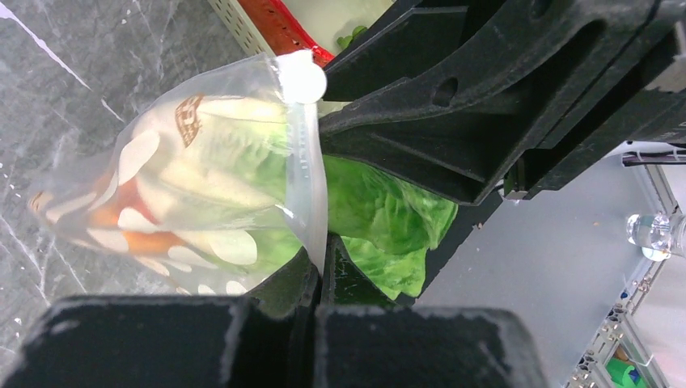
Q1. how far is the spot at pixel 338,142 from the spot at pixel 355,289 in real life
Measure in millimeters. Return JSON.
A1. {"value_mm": 73}

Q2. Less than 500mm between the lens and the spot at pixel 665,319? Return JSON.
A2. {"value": false}

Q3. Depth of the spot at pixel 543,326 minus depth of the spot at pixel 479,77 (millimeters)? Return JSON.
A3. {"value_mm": 529}

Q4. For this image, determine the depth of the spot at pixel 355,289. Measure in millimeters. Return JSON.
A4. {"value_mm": 85}

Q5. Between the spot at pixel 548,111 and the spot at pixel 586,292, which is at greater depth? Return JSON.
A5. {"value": "spot at pixel 586,292"}

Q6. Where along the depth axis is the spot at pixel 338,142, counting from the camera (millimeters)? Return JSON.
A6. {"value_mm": 142}

